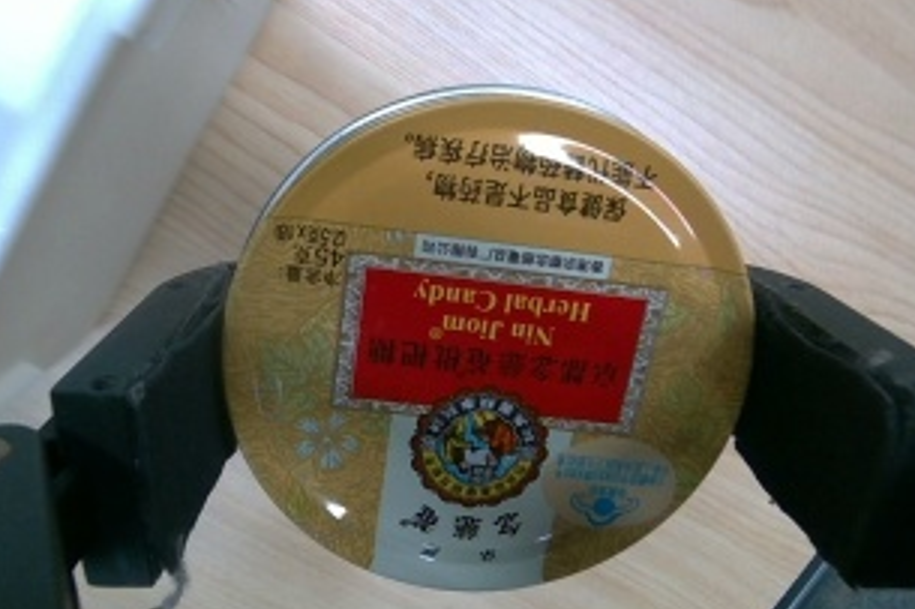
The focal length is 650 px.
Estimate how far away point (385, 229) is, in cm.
7.9
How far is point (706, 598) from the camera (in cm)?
27.4
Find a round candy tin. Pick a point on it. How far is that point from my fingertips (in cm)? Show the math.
Where the fingertips would meet: pixel (476, 304), depth ≈ 11.2 cm
Round candy tin: pixel (490, 334), depth ≈ 8.2 cm
Forward = object depth − fingertip depth = 8.2 − 11.2 = -3.0 cm
Right of the fingertips ≈ -0.1 cm
Down from the fingertips ≈ 0.2 cm
Straight-line distance = √(forward² + right² + down²) = √((-3.0)² + (-0.1)² + 0.2²) = 3.0 cm
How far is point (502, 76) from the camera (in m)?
0.224
